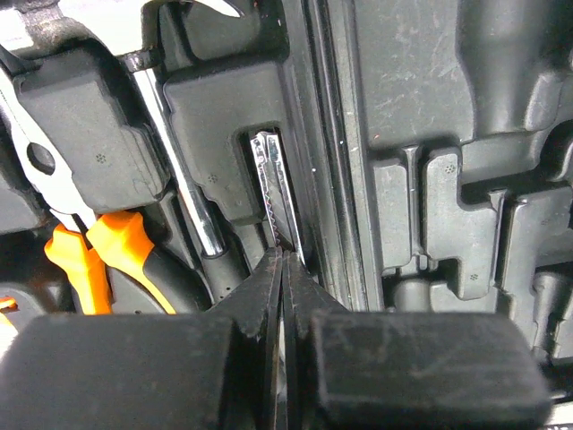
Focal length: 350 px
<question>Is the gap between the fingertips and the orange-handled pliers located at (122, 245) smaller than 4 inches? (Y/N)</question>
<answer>Y</answer>
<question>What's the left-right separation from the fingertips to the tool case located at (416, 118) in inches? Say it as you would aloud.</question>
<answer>two inches to the right</answer>
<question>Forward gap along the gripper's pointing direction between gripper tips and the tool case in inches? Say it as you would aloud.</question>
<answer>one inch</answer>
